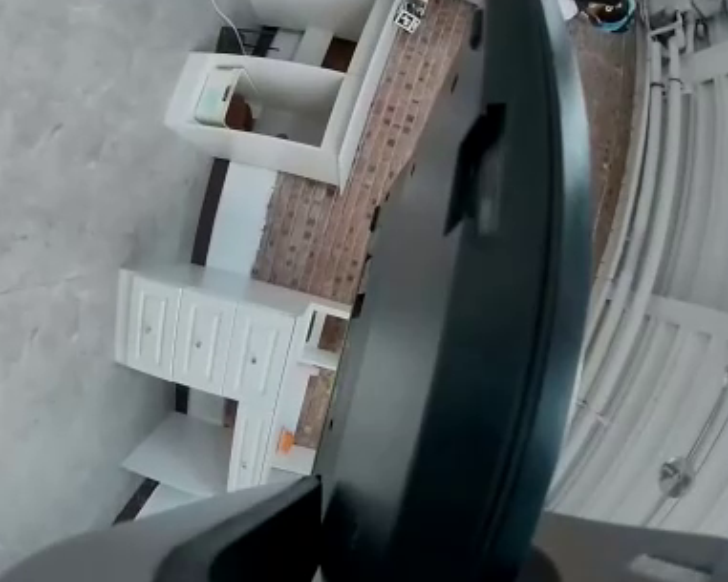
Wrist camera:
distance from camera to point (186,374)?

Approx. 988 millimetres.

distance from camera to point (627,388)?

Approx. 1527 millimetres.

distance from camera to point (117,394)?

Approx. 1002 millimetres.

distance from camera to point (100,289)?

Approx. 843 millimetres.

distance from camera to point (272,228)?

Approx. 1593 millimetres.

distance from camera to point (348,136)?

Approx. 1092 millimetres.

